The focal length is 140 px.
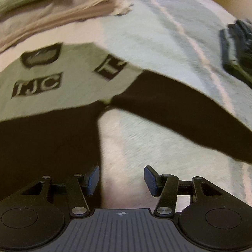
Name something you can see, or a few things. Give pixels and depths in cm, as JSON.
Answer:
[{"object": "pale bed cover", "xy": [161, 147], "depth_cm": 23.5}]

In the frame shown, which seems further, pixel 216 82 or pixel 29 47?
pixel 29 47

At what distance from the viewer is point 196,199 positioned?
0.06 meters

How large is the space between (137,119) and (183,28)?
1.257 ft

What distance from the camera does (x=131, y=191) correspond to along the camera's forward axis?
21.1cm

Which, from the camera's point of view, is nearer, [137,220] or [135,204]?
[137,220]

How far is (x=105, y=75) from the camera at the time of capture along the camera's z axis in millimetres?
290

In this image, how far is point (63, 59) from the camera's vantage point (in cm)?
32.0

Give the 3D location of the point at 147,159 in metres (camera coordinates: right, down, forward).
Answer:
(0.036, 0.055, 0.228)

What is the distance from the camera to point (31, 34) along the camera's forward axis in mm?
399

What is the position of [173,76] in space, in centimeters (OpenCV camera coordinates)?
(10.6, -10.9, 29.4)

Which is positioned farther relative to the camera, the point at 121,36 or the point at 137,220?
the point at 121,36

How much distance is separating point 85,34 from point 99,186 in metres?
0.42

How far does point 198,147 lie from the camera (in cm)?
23.3

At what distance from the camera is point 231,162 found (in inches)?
8.62

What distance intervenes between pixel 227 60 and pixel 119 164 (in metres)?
0.40

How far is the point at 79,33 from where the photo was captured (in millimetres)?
377
